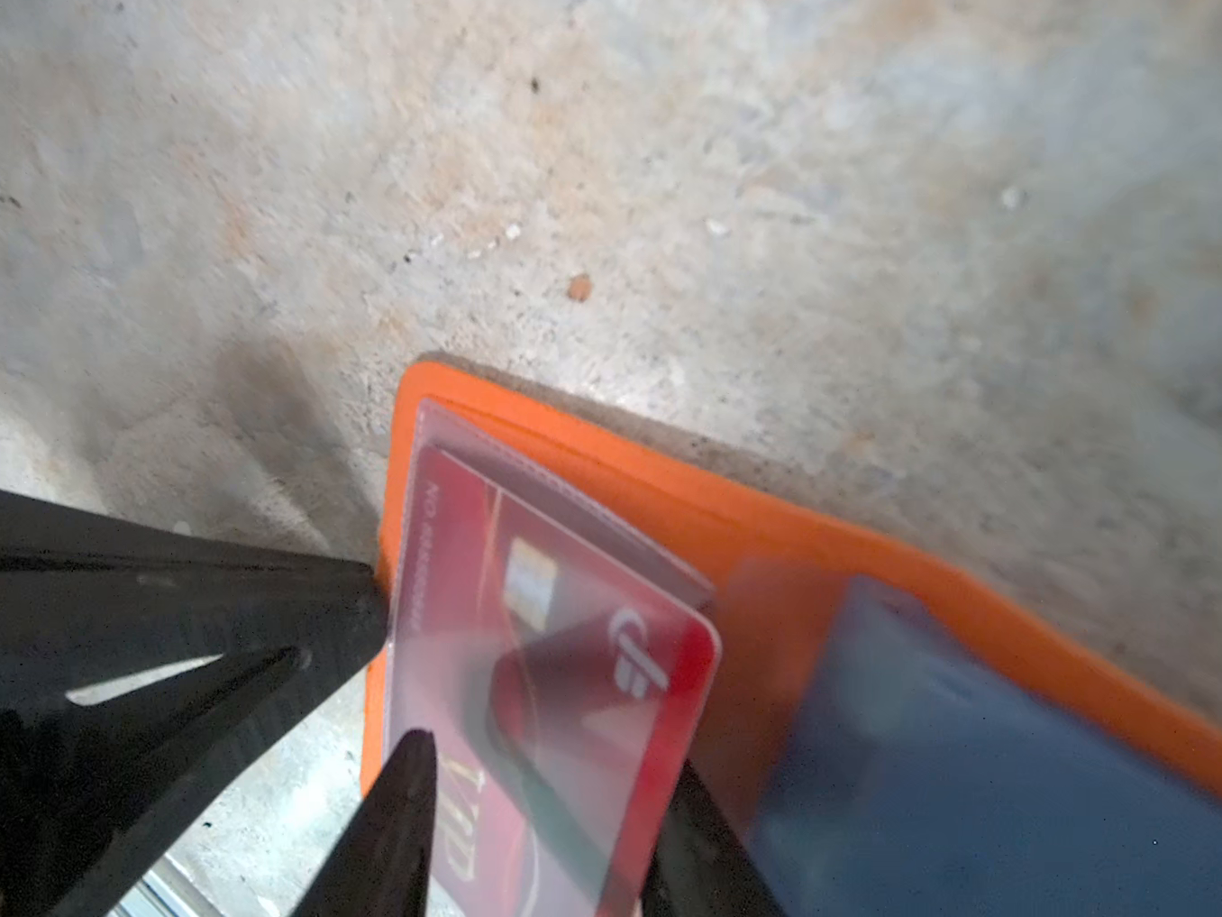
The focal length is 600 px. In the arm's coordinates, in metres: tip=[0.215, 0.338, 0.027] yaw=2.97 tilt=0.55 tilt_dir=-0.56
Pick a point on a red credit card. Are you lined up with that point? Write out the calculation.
Red credit card: at (551, 659)
Spot straight below the gripper: (517, 765)
Gap right in the image ≈ 0.006 m
Gap up in the image ≈ 0.020 m
Image right, in the arm's axes = (cos(yaw), sin(yaw)) = (cos(2.97), sin(2.97)) = (-0.985, 0.171)
Image up, in the arm's axes = (-sin(yaw), cos(yaw)) = (-0.171, -0.985)
Move = gap right × image right + gap up × image up = 0.006 × (-0.985, 0.171) + 0.020 × (-0.171, -0.985) = (-0.009, -0.019) m
New position = tip + move = (0.215, 0.338) + (-0.009, -0.019) = (0.206, 0.319) m
Length of the move = √((-0.009)² + (-0.019)²) = 0.021 m
Lined up (within 0.02 m)? 0.021 ≥ 0.02, so no
